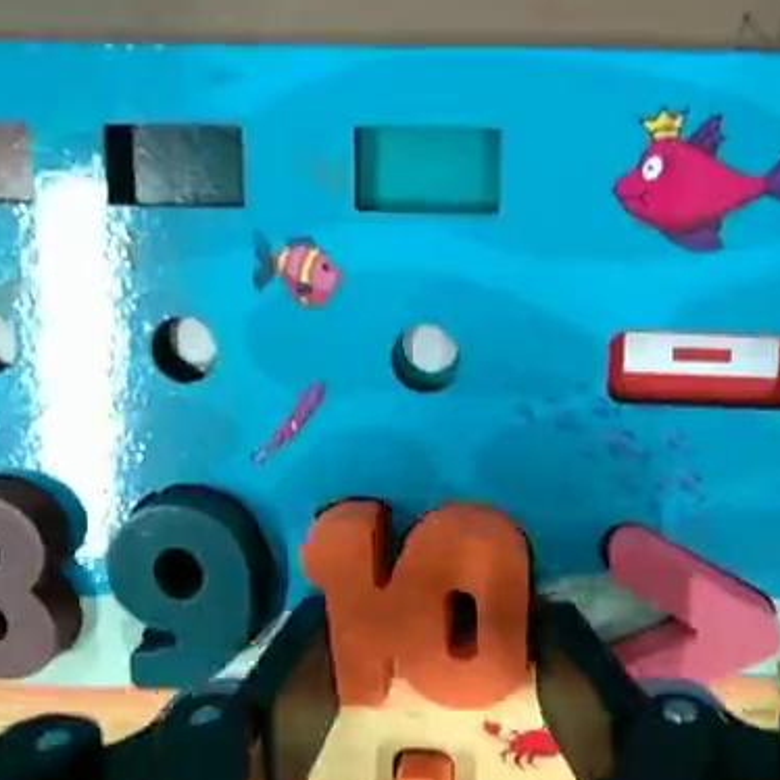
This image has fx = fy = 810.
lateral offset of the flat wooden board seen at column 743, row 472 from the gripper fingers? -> 2.1 in to the right
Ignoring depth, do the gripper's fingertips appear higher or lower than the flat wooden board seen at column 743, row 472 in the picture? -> lower
